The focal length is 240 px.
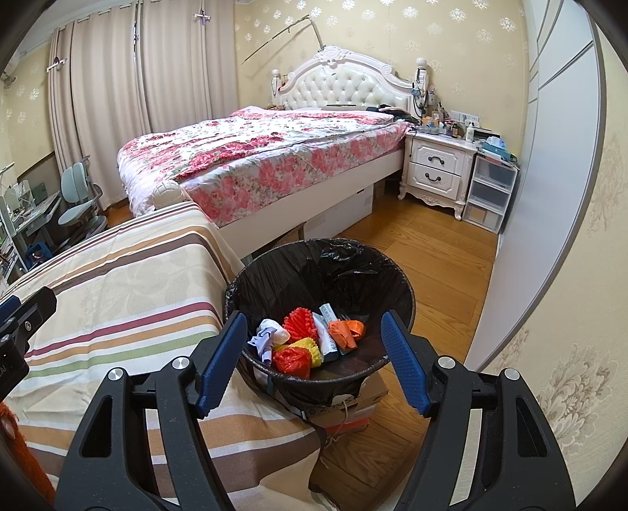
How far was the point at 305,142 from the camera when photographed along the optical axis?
0.961 meters

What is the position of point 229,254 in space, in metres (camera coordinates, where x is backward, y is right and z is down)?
(-0.454, -0.167, -0.001)

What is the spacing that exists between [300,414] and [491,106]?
219.3 centimetres

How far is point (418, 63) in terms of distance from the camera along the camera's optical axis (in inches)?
54.68

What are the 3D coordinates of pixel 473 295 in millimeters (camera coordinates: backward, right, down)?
(-1009, 792, 201)

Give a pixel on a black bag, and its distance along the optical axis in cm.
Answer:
(325,271), 44.2 cm

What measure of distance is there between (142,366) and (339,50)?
8.681 feet

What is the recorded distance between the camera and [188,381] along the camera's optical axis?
65mm

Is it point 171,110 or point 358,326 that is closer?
point 358,326

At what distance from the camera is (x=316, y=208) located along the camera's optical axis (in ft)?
3.792

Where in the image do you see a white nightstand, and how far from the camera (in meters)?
(439, 173), 1.487 meters

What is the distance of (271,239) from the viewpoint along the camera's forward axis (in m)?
1.010

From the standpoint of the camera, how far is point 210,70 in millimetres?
2216

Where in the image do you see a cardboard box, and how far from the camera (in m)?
(345, 412), 0.452 m

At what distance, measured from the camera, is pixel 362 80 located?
70.35 inches

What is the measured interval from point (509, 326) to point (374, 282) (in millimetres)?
384

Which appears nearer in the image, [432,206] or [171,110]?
[432,206]

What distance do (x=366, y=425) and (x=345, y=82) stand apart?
252.8 centimetres

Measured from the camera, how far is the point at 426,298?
3.366 ft

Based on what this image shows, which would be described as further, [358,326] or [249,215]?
[249,215]
